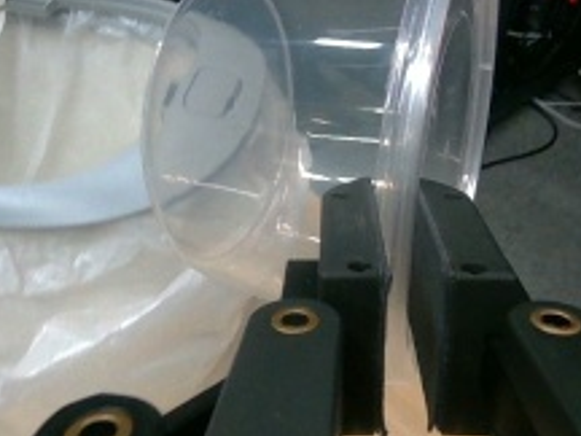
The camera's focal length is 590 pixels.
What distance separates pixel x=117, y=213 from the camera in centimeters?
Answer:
~21.7 centimetres.
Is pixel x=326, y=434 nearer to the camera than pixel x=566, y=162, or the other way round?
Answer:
Pixel x=326, y=434.
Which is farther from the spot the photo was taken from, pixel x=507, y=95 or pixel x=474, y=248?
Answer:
Pixel x=507, y=95.
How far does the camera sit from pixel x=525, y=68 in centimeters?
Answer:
~171.9 centimetres.
